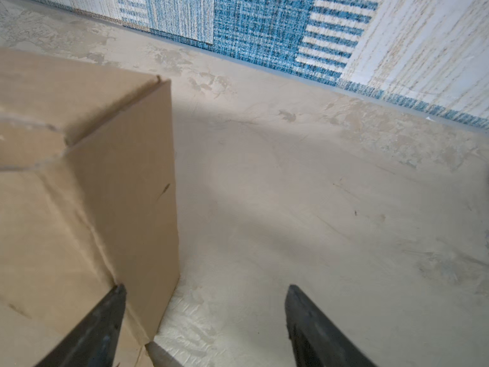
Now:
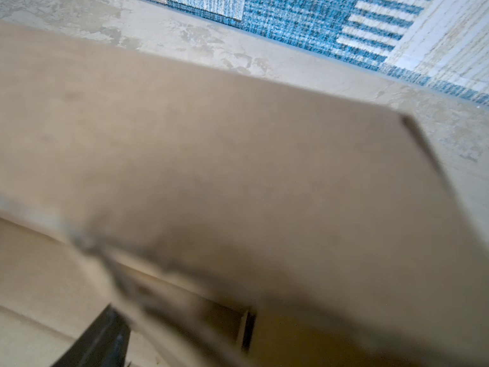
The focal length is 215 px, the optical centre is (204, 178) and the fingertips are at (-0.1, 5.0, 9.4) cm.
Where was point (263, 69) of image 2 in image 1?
[224, 86]
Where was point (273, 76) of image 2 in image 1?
[232, 92]
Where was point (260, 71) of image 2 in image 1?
[220, 88]
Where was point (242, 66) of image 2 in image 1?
[205, 83]
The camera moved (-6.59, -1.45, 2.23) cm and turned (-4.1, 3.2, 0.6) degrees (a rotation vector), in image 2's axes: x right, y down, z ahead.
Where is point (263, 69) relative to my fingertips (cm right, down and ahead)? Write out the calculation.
Same point in image 1: (224, 86)
Lens distortion: small
Without the rotation = (224, 86) rotated by (4.1, -3.2, -0.6) degrees = (211, 67)
Shift in x = 211 - 263 = -52 px
Pixels from centre = 211 - 204 = 7 px
Depth = (focal length * move right - pixels from centre * move ahead) / shift = (215 * (-6.59) - 7 * 2.23) / (-52) = (-1416.85 - 15.61) / (-52) = -1432.46 / (-52) = 27.5 cm
Right of the camera: about 7.6 cm
Down from the camera: about -13.0 cm
From the fingertips = (right, down, depth) - fingertips = (7.6, -13.0, 27.5) - (-0.1, 5.0, 9.4) = (7.7, -18.0, 18.1) cm
Between the fingers? no
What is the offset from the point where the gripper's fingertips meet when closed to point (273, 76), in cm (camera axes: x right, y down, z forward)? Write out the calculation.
Same point in image 1: (232, 92)
Lens distortion: small
Without the rotation = (232, 92) rotated by (4.1, -3.2, -0.6) degrees = (220, 74)
Shift in x = 220 - 273 = -53 px
Pixels from centre = 220 - 204 = 16 px
Depth = (focal length * move right - pixels from centre * move ahead) / shift = (215 * (-6.59) - 16 * 2.23) / (-53) = (-1416.85 - 35.68) / (-53) = -1452.53 / (-53) = 27.4 cm
Right of the camera: about 8.9 cm
Down from the camera: about -12.2 cm
From the fingertips = (right, down, depth) - fingertips = (8.9, -12.2, 27.4) - (-0.1, 5.0, 9.4) = (9.0, -17.2, 18.0) cm
Between the fingers? no
